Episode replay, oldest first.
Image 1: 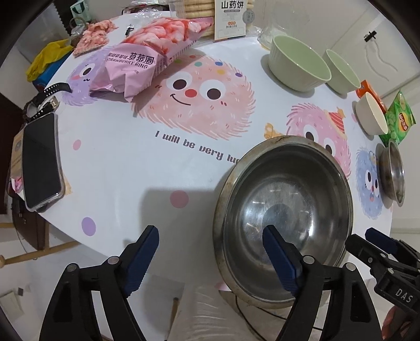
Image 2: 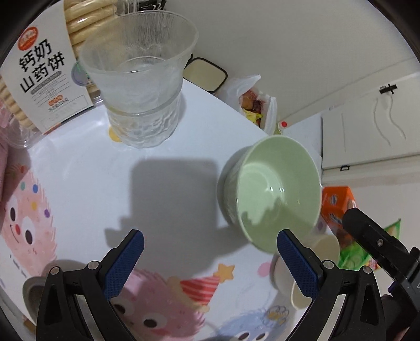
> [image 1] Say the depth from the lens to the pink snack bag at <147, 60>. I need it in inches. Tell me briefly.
5.3 inches.
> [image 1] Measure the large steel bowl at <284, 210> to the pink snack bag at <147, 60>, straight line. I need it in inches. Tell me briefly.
~9.8 inches
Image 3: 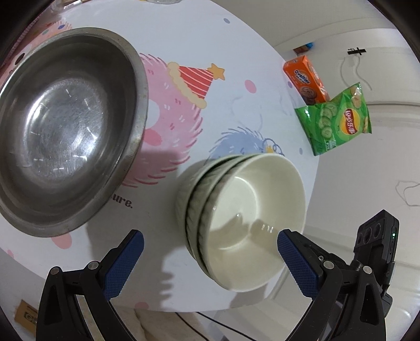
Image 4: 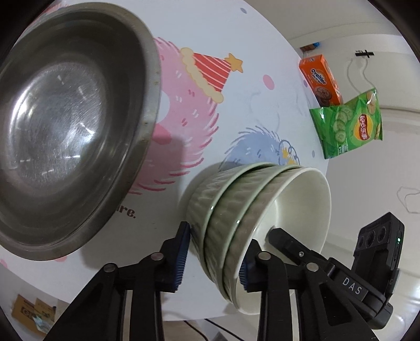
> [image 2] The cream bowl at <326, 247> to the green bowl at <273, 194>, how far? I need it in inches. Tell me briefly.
Estimated: 5.0 inches.
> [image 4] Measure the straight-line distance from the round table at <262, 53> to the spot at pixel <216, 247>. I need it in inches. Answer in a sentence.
It comes to 10.5 inches.
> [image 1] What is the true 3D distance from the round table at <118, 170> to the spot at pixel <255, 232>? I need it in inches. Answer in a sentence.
I'd say 7.2 inches.
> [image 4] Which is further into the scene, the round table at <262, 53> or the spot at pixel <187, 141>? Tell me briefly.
Probably the round table at <262, 53>.
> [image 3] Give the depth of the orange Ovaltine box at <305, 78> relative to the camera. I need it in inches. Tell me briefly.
About 9.7 inches from the camera.
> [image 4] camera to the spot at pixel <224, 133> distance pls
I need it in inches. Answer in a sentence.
I'd estimate 6.5 inches.
